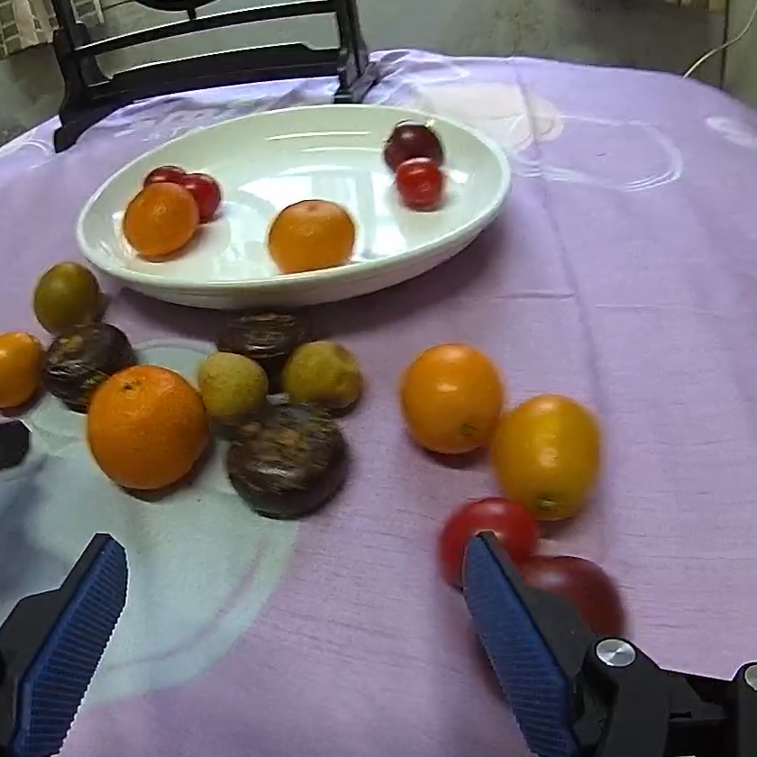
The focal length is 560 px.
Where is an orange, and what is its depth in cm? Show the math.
Pixel: (451, 390)
Endpoints: (451, 344), (451, 454)
Span in the image = 454 − 344 = 110 px
True span ≈ 3.7 cm
Depth = focal length × true span / span in the image = 560 × 3.7 / 110 = 18.8 cm
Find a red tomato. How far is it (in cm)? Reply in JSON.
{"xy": [501, 516], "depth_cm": 14.5}
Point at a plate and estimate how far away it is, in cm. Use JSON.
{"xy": [276, 159], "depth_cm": 38.4}
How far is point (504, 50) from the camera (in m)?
0.915
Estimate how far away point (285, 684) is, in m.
0.142
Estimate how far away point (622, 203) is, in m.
0.289
